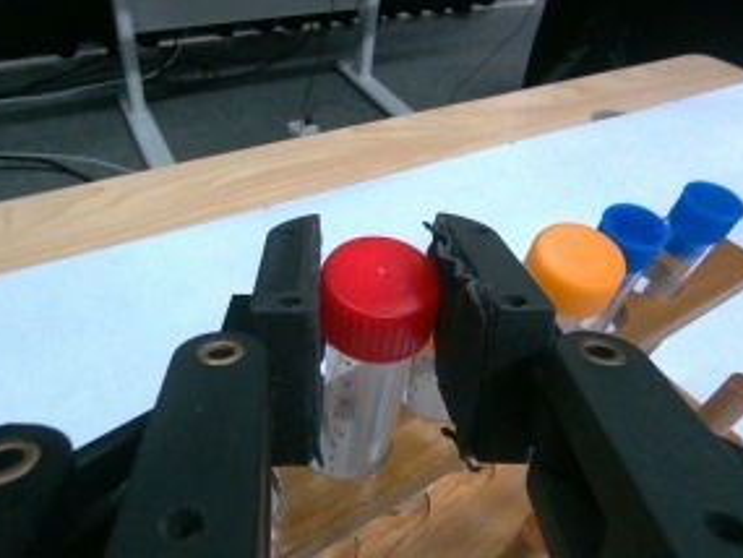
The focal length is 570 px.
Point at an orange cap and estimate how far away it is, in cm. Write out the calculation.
Position in the image: (574, 264)
Edges: (551, 228), (603, 303)
Apparent span = √((603 - 551)² + (303 - 228)²) = 91 px
Physical span ≈ 2.0 cm
Depth = focal length · physical span / apparent span = 570 · 2.0 / 91 = 12.5 cm
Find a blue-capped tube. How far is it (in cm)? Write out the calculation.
Position in the image: (707, 209)
Edges: (646, 280), (726, 187)
Apparent span = √((726 - 646)² + (280 - 187)²) = 123 px
Physical span ≈ 3.4 cm
Depth = focal length · physical span / apparent span = 570 · 3.4 / 123 = 15.8 cm
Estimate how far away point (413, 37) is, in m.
2.24
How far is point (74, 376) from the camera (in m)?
0.24
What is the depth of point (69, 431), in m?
0.22
